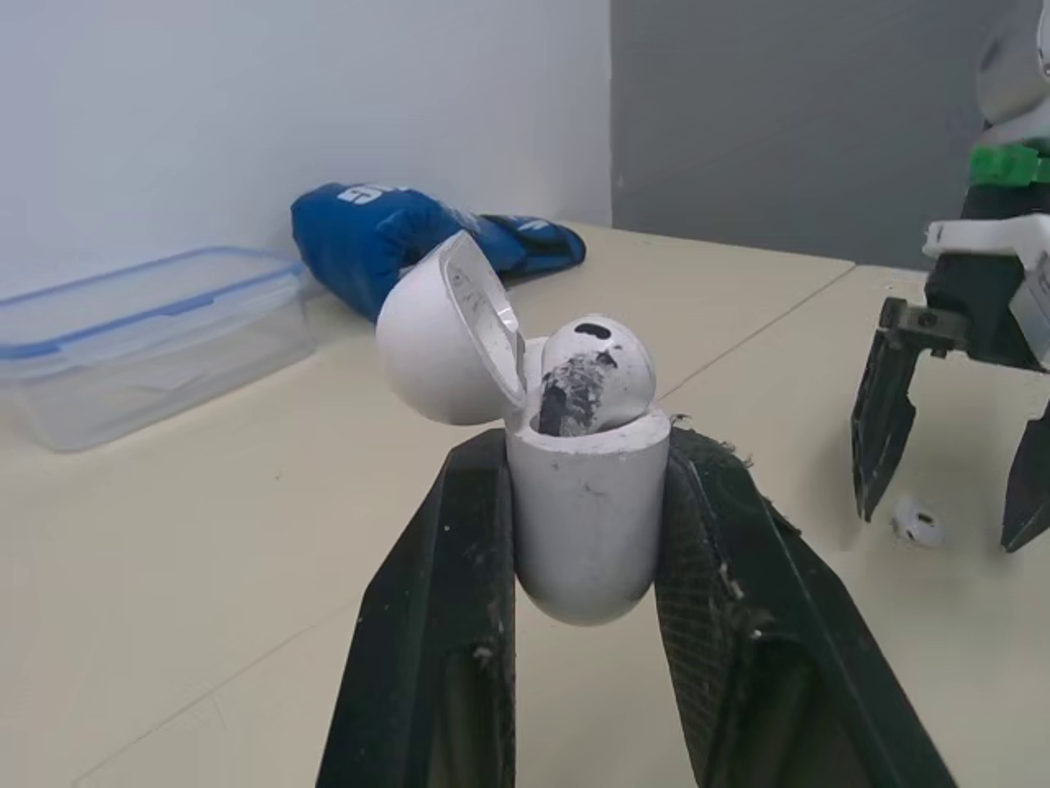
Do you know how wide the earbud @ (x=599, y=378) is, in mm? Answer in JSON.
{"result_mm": 14}
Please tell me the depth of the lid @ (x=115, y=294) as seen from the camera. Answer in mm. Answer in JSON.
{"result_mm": 491}
